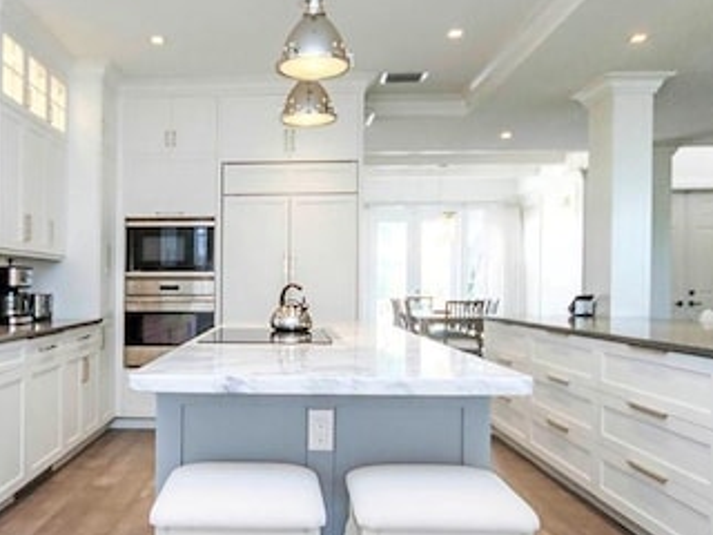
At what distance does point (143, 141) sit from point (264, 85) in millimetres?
1055

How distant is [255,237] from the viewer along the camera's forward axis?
5.33 m

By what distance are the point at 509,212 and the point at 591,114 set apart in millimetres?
5296

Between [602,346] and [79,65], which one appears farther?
[79,65]

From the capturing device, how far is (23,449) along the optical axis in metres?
3.29

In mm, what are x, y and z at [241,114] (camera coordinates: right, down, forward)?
(-937, -1203, 5405)

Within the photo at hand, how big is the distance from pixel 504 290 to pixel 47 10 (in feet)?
26.9

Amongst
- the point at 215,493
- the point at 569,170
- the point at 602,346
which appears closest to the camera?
the point at 215,493

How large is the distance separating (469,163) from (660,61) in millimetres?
4439

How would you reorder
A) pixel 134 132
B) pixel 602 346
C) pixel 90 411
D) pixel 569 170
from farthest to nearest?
1. pixel 569 170
2. pixel 134 132
3. pixel 90 411
4. pixel 602 346

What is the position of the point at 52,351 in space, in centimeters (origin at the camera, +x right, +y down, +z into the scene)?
(-178, 49, 373)

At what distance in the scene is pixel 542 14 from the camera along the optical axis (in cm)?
433

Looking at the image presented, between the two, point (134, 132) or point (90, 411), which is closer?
point (90, 411)

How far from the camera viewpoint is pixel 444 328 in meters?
7.28

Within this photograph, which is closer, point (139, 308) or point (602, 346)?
point (602, 346)

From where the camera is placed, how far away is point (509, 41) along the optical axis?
4.88 m

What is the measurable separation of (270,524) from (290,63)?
5.97ft

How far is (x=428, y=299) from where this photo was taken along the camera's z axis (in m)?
9.48

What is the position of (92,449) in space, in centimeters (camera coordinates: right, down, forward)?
(-186, 128, 448)

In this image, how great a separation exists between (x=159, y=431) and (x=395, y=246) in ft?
28.4

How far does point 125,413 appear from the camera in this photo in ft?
16.9

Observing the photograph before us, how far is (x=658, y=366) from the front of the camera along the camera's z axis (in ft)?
10.2

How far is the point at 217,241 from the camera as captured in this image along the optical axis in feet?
17.4
